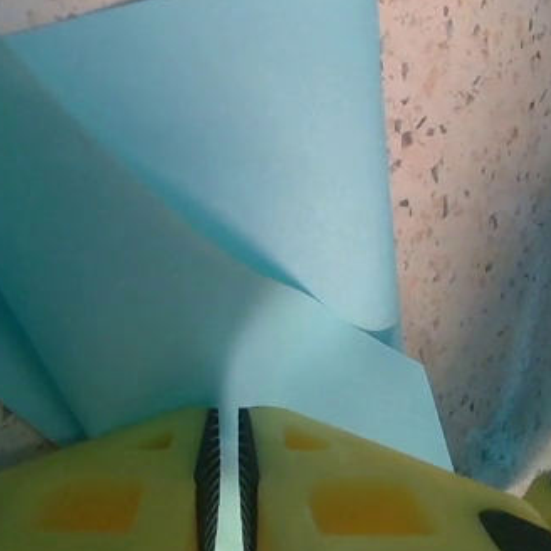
required end effector move to reach the paper at (187, 180) (meters; use signs: + is right and up and forward):
[-0.01, +0.04, +0.01]
